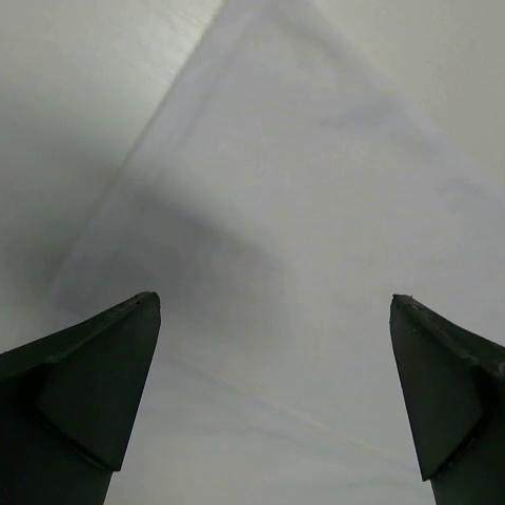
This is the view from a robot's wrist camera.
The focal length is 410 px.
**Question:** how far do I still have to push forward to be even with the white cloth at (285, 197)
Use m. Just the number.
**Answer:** 0.112

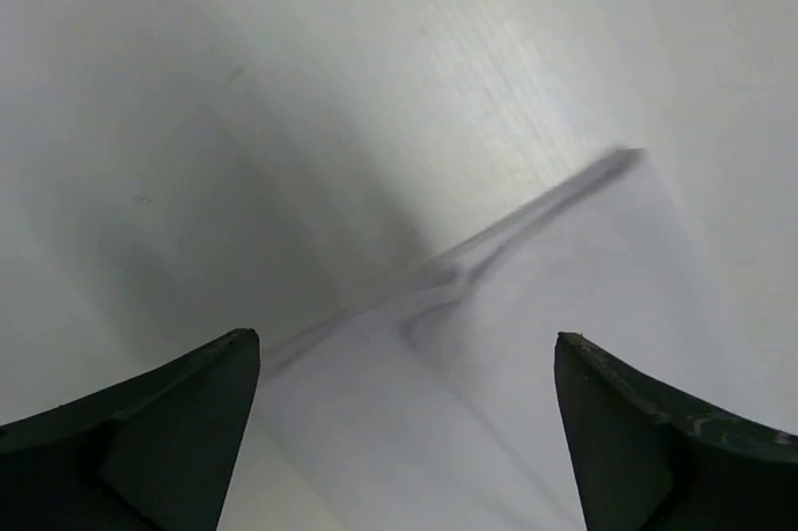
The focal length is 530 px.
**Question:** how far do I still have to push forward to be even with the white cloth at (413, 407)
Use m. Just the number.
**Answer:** 0.035

